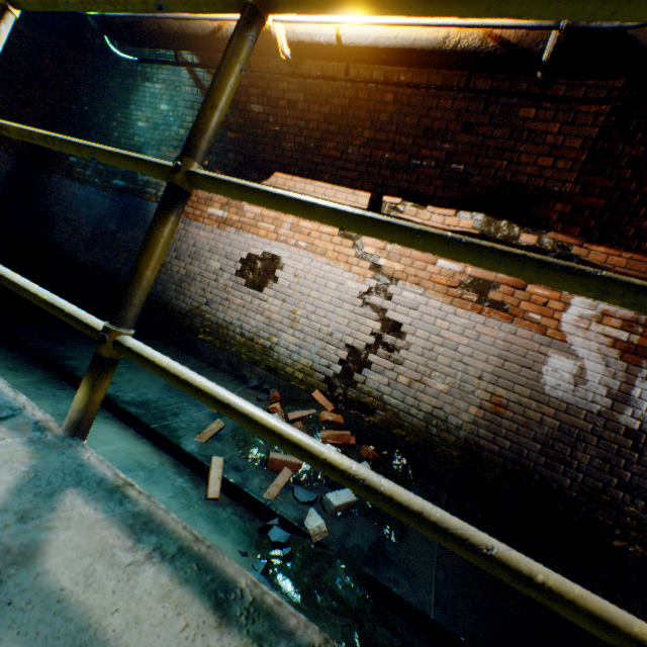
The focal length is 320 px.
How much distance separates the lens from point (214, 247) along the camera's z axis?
4773 mm

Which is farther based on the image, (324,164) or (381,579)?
(324,164)

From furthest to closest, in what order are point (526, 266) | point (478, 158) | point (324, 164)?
point (324, 164)
point (478, 158)
point (526, 266)

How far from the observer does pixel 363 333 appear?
3861mm

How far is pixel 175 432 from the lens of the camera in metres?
2.90

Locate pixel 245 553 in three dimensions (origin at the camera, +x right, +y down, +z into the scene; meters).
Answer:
(-0.49, 1.43, 2.01)

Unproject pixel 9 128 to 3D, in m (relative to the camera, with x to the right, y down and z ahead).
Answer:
(-1.08, -0.67, 1.11)

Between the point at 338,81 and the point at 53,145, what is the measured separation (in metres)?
2.56

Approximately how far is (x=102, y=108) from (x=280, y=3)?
749cm

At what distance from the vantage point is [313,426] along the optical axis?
3.43 metres

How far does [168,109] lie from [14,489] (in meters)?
6.73

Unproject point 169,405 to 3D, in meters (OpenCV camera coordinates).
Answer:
(-1.59, 0.85, 3.34)

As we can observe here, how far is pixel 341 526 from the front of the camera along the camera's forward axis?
2486mm

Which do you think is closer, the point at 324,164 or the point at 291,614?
the point at 291,614

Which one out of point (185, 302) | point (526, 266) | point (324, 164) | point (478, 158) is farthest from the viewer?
point (185, 302)

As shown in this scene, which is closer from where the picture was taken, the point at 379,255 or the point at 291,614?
the point at 291,614

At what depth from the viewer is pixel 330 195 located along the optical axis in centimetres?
419

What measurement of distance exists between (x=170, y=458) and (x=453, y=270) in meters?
3.36

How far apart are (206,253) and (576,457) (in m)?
5.04

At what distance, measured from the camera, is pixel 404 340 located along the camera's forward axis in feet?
12.0

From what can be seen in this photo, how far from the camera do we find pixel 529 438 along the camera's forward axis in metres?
3.18

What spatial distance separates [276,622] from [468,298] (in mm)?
3476

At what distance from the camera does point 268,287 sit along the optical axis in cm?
434
